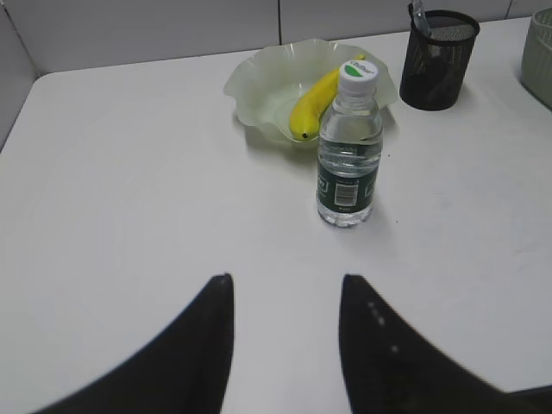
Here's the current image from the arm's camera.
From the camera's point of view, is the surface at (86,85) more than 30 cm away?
yep
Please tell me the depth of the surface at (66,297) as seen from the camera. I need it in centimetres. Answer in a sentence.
It's about 40.4 cm away.
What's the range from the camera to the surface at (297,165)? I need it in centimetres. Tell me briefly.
Maybe 50.9 cm.
